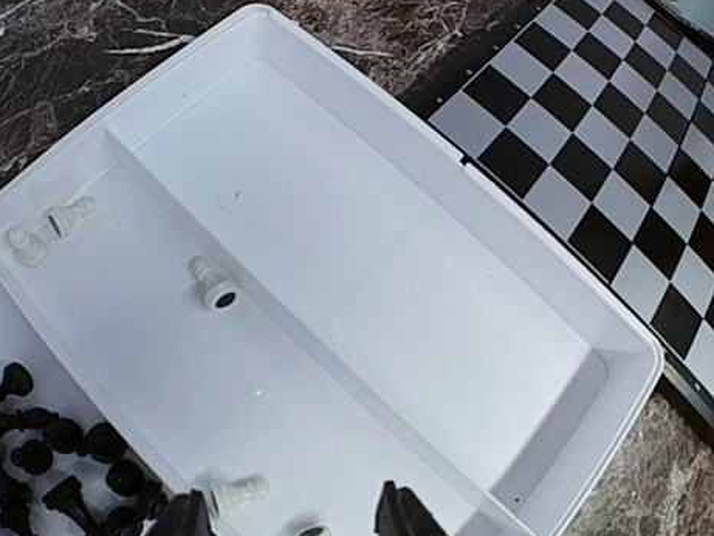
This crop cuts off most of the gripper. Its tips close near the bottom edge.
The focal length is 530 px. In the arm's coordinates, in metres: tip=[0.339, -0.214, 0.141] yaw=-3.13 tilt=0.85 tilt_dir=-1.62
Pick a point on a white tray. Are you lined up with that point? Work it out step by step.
White tray: pixel (412, 338)
Going straight down, the gripper lands at: (272, 486)
Gap right in the picture ≈ 0.064 m
Gap up in the picture ≈ 0.064 m
Picture right, in the arm's axes = (cos(yaw), sin(yaw)) = (cos(-3.13), sin(-3.13)) = (-1.000, -0.012)
Picture up, in the arm's axes = (-sin(yaw), cos(yaw)) = (0.012, -1.000)
Move = gap right · picture right + gap up · picture up = 0.064 · (-1.000, -0.012) + 0.064 · (0.012, -1.000) = (-0.063, -0.065) m
Goal = tip + move = (0.339, -0.214) + (-0.063, -0.065) = (0.276, -0.279) m
Distance to move = √((-0.063)² + (-0.065)²) = 0.091 m
Lined up (within 0.02 m)? 0.091 ≥ 0.02, so no
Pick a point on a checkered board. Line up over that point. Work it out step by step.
Checkered board: pixel (595, 113)
Going straight down, the gripper lands at: (272, 486)
Gap right in the picture ≈ 0.194 m
Gap up in the picture ≈ 0.189 m
Picture right, in the arm's axes = (cos(yaw), sin(yaw)) = (cos(-3.13), sin(-3.13)) = (-1.000, -0.012)
Picture up, in the arm's axes = (-sin(yaw), cos(yaw)) = (0.012, -1.000)
Move = gap right · picture right + gap up · picture up = 0.194 · (-1.000, -0.012) + 0.189 · (0.012, -1.000) = (-0.192, -0.191) m
Goal = tip + move = (0.339, -0.214) + (-0.192, -0.191) = (0.147, -0.405) m
Distance to move = √((-0.192)² + (-0.191)²) = 0.271 m
Lined up to begin with (within 0.02 m)? 0.271 ≥ 0.02, so no
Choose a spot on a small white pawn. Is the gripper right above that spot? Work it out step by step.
Small white pawn: pixel (27, 245)
Going straight down, the gripper lands at: (272, 486)
Gap right in the picture ≈ -0.115 m
Gap up in the picture ≈ 0.101 m
Picture right, in the arm's axes = (cos(yaw), sin(yaw)) = (cos(-3.13), sin(-3.13)) = (-1.000, -0.012)
Picture up, in the arm's axes = (-sin(yaw), cos(yaw)) = (0.012, -1.000)
Move = gap right · picture right + gap up · picture up = -0.115 · (-1.000, -0.012) + 0.101 · (0.012, -1.000) = (0.116, -0.100) m
Goal = tip + move = (0.339, -0.214) + (0.116, -0.100) = (0.455, -0.314) m
Distance to move = √(0.116² + (-0.100)²) = 0.153 m
Lined up (within 0.02 m)? 0.153 ≥ 0.02, so no
